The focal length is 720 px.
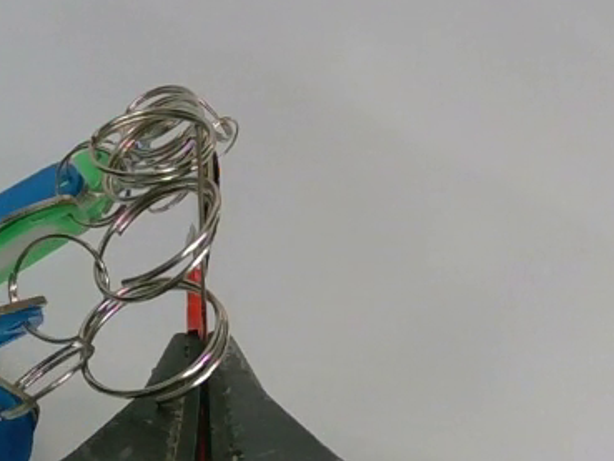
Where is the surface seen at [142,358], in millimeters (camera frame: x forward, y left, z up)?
(677, 161, -124)

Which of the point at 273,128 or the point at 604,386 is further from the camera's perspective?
the point at 273,128

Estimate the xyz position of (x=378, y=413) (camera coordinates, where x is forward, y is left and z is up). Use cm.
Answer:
(63.2, -6.0, -16.0)

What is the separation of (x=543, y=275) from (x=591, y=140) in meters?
0.117

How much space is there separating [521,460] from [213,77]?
0.438m

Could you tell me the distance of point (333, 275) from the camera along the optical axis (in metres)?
0.652

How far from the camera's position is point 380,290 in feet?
2.111

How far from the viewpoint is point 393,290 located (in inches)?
25.25

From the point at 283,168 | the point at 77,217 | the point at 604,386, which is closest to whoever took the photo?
the point at 77,217

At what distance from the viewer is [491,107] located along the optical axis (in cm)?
64.4

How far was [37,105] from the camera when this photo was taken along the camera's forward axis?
730mm

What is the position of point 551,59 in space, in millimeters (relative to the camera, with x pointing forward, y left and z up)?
(639, -201, 143)

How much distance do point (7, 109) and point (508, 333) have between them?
545mm

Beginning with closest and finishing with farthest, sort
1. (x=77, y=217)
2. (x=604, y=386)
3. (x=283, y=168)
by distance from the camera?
(x=77, y=217) → (x=604, y=386) → (x=283, y=168)

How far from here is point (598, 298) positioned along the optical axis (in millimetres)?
610

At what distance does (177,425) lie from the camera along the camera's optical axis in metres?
0.091

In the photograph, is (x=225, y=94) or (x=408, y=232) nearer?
(x=408, y=232)

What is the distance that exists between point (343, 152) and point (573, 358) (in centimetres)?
25.8

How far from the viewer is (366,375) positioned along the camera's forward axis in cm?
63.7

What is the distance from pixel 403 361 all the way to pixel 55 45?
475mm

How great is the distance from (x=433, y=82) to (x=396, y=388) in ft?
0.884

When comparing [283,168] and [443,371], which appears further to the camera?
[283,168]

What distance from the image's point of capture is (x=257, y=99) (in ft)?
2.244
